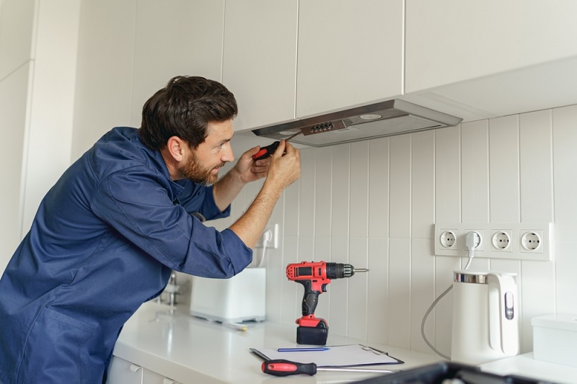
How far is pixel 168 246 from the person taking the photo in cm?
124

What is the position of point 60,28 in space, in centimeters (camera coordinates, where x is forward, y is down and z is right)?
(250, -80, -112)

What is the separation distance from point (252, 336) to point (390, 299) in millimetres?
452

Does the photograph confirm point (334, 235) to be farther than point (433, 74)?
Yes

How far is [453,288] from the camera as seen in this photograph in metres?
1.26

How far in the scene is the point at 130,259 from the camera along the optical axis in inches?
53.8

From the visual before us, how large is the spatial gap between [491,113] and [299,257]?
85cm

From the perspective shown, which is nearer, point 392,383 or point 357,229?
point 392,383

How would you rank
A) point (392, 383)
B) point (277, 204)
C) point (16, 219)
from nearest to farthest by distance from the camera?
1. point (392, 383)
2. point (277, 204)
3. point (16, 219)

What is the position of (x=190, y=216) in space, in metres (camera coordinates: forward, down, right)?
(1.29, 0.06, -0.25)

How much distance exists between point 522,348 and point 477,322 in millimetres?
164

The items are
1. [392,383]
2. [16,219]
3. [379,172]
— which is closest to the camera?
[392,383]

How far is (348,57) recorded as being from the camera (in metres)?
1.23

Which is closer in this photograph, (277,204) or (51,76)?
(277,204)

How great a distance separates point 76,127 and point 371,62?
5.99 feet

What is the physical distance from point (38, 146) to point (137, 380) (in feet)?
4.74

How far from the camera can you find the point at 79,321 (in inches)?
53.0

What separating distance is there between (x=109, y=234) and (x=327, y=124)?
0.66 m

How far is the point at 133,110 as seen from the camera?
2.07 meters

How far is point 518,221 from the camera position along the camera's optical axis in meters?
1.27

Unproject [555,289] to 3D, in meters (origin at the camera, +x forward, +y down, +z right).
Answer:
(1.20, 0.23, 0.63)

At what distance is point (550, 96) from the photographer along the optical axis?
1142 millimetres

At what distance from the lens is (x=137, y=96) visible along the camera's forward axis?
204 centimetres
